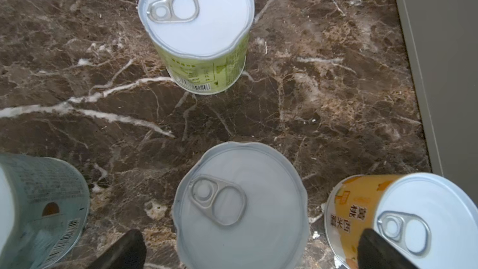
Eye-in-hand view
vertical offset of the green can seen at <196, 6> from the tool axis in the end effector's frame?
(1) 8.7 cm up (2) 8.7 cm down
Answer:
1
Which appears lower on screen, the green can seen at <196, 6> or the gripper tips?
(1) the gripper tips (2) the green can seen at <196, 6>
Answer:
1
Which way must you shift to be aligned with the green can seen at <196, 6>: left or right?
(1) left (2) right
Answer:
1
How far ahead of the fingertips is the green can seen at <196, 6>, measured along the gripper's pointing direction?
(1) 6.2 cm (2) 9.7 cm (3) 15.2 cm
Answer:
2
